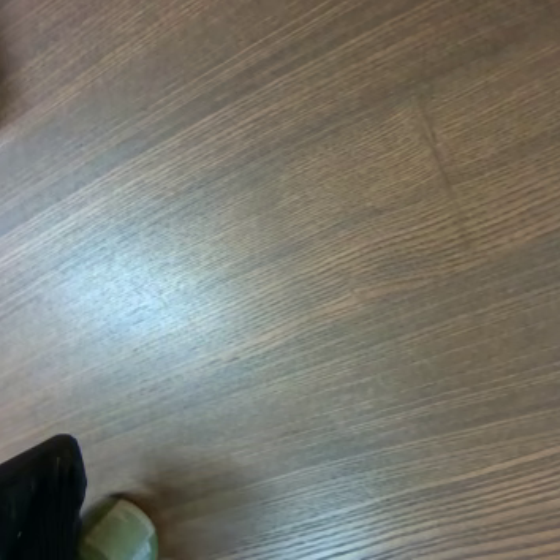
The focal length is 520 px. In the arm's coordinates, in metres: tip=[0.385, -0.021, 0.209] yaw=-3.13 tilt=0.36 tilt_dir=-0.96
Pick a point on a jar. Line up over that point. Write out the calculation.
Jar: at (117, 533)
Where the gripper would land: (409, 284)
Gap right in the picture ≈ -0.190 m
Gap up in the picture ≈ -0.174 m
Picture right, in the arm's axes = (cos(yaw), sin(yaw)) = (cos(-3.13), sin(-3.13)) = (-1.000, -0.012)
Picture up, in the arm's axes = (-sin(yaw), cos(yaw)) = (0.012, -1.000)
Move = gap right · picture right + gap up · picture up = -0.190 · (-1.000, -0.012) + (-0.174) · (0.012, -1.000) = (0.188, 0.176) m
Target = tip + move = (0.385, -0.021) + (0.188, 0.176) = (0.573, 0.155) m
Distance to move = √(0.188² + 0.176²) = 0.258 m
Lined up before moving (within 0.02 m)? 0.258 ≥ 0.02, so no
